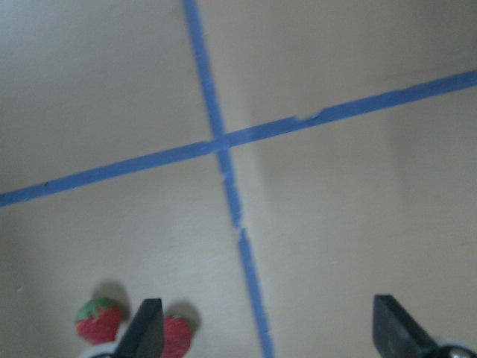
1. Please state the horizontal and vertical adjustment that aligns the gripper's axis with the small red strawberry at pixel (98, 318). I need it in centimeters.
Left by 11.6cm, down by 5.3cm.
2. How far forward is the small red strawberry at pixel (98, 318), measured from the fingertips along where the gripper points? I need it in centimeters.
8.5cm.
